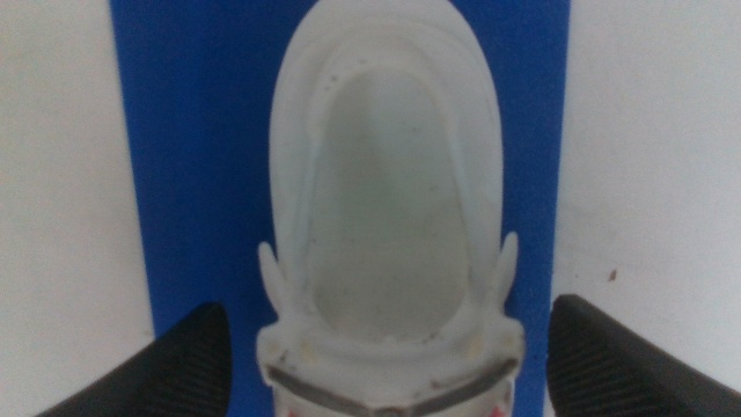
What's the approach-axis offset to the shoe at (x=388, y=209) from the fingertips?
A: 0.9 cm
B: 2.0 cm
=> B
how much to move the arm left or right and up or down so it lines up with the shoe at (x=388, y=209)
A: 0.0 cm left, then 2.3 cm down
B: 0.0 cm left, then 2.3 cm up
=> B
